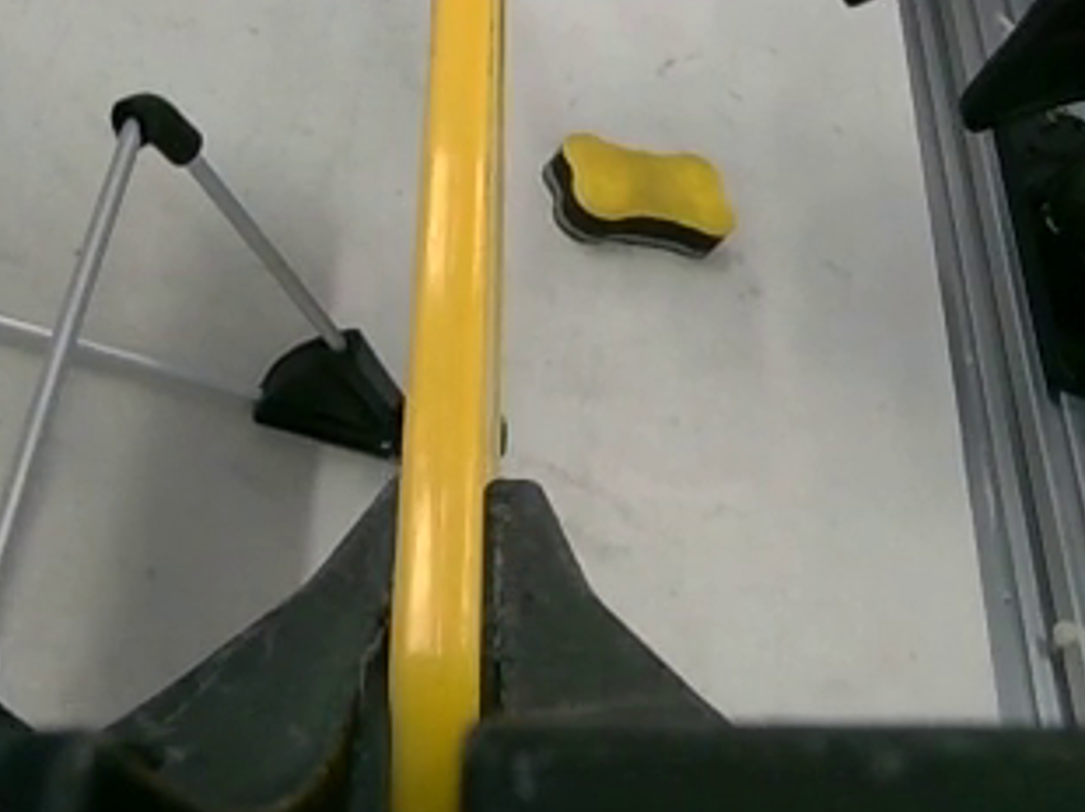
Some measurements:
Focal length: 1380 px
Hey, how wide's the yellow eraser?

3.7 cm

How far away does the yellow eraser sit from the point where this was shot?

51.5 cm

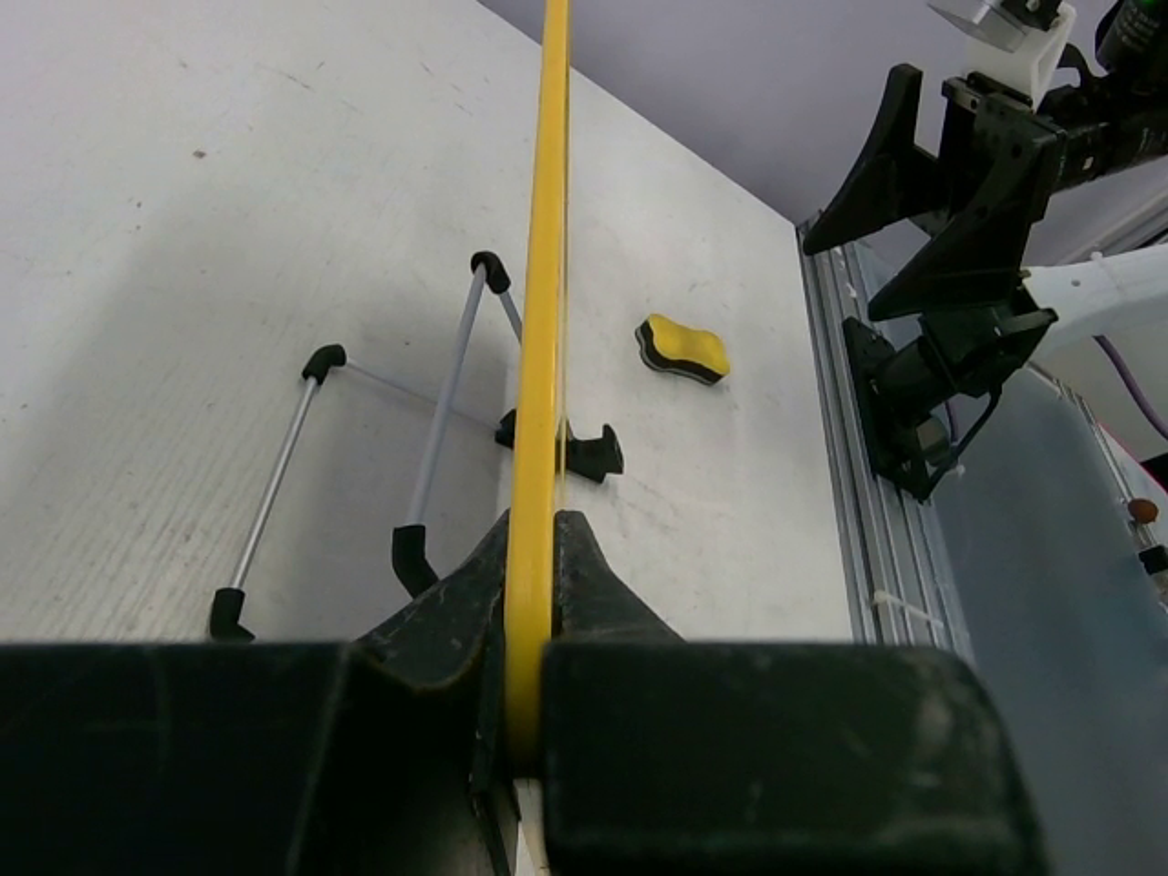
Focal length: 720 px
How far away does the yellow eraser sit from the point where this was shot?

51.1 cm

